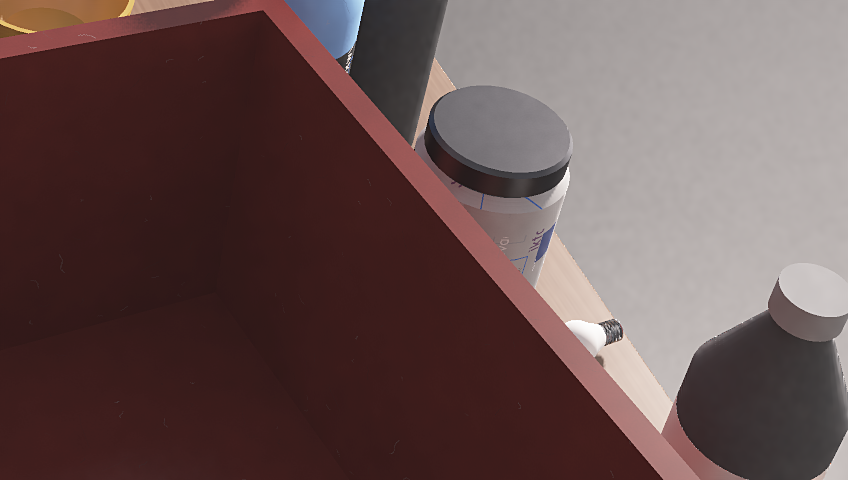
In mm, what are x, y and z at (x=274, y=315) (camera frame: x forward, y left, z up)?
(848, 69, -35)

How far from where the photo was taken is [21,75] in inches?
29.13

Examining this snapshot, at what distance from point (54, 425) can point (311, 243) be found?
0.459 ft

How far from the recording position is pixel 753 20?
2773mm

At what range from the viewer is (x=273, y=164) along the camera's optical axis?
2.671 ft

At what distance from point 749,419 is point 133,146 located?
290 mm

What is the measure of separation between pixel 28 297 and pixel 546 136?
0.246 meters

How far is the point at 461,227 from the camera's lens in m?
0.706

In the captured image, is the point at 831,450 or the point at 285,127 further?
the point at 285,127

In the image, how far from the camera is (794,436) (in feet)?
2.323

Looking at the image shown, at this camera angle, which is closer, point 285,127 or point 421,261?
point 421,261

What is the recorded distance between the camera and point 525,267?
2.817ft

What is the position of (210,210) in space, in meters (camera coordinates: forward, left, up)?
(0.855, 0.099, 0.014)

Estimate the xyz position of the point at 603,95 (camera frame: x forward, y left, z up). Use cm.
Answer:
(254.5, -24.8, 20.0)

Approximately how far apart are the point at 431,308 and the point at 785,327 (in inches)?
5.43

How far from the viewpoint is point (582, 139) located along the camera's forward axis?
245.7cm

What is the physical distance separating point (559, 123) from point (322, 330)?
0.149 metres

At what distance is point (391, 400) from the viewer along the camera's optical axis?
77.3 cm

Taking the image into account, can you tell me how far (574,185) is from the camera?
2.378 meters

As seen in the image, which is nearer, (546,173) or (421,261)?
(421,261)

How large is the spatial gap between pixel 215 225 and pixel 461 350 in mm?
192
